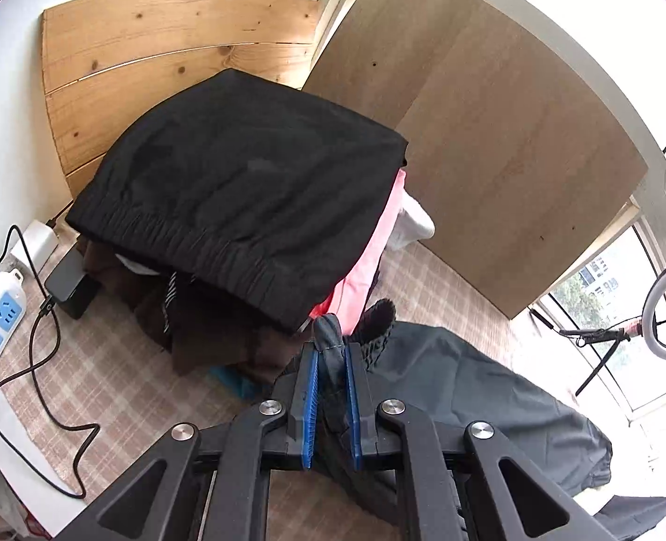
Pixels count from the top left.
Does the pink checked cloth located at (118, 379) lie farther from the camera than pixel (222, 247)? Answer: Yes.
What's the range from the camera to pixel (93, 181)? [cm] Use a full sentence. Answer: From the lens, pixel (93, 181) is about 14.3 cm away.
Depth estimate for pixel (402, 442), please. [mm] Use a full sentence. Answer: From the lens, pixel (402, 442) is about 60 mm away.
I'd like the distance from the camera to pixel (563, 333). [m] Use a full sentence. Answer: The range from the camera to pixel (563, 333) is 0.522 m.
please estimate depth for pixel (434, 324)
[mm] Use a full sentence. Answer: Pixel (434, 324) has a depth from the camera of 380 mm.
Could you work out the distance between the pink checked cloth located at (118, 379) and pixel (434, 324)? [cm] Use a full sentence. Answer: The distance separating the pink checked cloth located at (118, 379) and pixel (434, 324) is roughly 38.6 cm.
